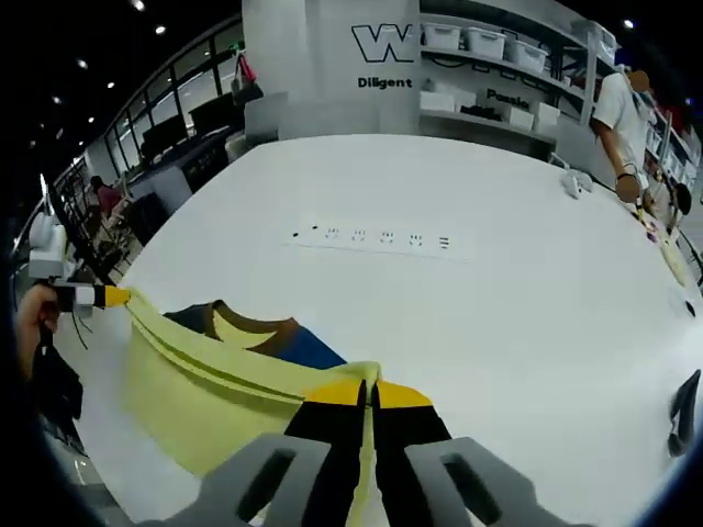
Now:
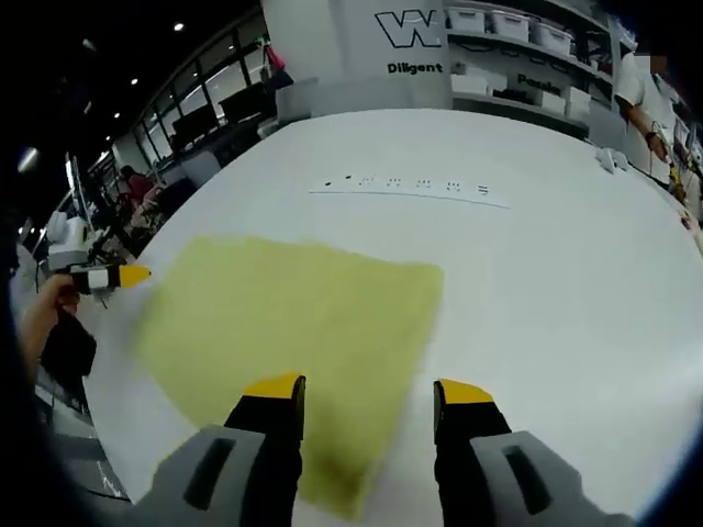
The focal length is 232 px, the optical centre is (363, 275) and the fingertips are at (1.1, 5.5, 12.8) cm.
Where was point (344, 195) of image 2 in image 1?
[310, 251]
